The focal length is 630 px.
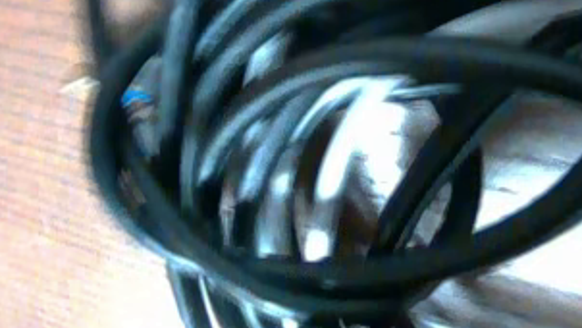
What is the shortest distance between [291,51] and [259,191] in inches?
0.98

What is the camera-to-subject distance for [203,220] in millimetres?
109

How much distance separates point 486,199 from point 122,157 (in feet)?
0.21

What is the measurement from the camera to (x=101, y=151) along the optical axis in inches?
4.57

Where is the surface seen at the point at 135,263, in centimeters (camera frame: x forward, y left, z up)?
(14.7, 3.5, -2.2)

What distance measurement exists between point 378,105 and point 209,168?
0.03 m

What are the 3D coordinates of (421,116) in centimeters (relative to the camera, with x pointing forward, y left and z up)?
(9.8, -2.1, 0.8)

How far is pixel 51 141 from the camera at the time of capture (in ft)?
0.45

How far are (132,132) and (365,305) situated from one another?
5.2cm

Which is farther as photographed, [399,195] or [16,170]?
[16,170]

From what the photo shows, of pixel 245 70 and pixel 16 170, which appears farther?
pixel 16 170

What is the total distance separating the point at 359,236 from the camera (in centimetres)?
11.5

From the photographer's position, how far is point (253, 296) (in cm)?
10.2

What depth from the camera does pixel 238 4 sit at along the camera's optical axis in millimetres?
95

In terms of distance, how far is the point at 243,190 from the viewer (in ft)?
0.35

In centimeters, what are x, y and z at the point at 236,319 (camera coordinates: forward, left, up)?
(12.4, 1.0, -3.0)

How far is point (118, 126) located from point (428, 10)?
6.0 centimetres

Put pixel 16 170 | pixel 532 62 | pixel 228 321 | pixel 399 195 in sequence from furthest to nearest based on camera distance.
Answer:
pixel 16 170 > pixel 228 321 > pixel 399 195 > pixel 532 62

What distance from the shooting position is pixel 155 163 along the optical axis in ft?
0.36

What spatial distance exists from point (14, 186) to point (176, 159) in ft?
0.20

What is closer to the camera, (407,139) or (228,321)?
(407,139)

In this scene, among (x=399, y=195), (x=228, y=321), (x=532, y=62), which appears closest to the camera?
(x=532, y=62)

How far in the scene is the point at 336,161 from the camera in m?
0.10
